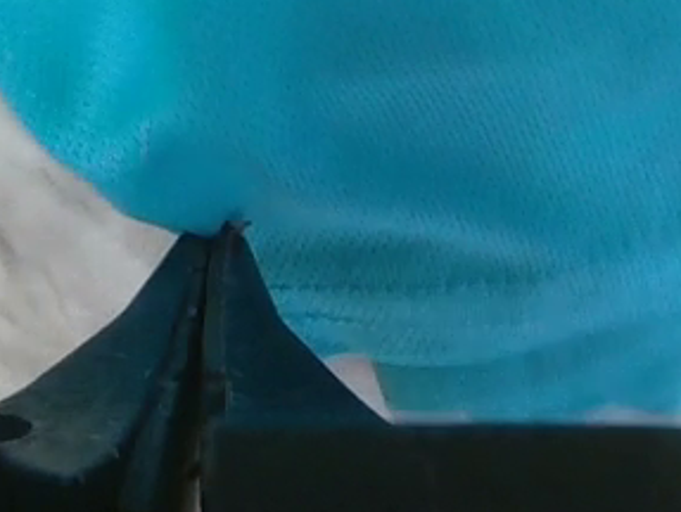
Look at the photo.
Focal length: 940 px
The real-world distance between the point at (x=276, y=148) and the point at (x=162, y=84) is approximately 0.019 m.
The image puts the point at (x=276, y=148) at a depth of 0.132 m.
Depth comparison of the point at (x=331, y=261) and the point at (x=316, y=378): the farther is the point at (x=331, y=261).
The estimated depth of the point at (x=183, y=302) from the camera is 0.113 m.
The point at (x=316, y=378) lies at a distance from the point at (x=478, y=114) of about 0.056 m.
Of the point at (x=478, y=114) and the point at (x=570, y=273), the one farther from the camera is the point at (x=570, y=273).
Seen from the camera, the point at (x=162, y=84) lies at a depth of 0.123 m.
